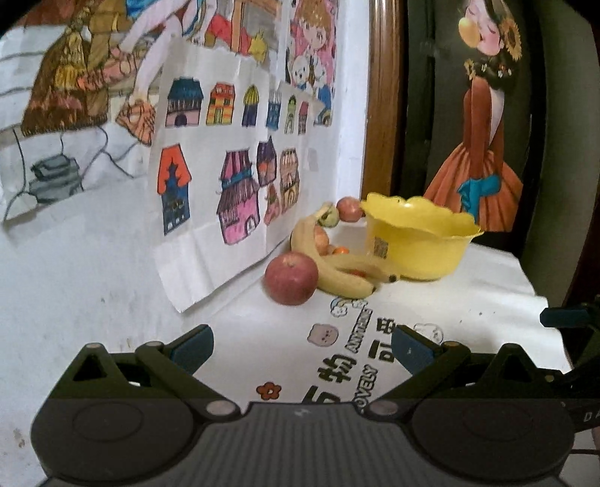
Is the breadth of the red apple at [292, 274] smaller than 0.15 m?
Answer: yes
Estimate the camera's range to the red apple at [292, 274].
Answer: 0.335 m
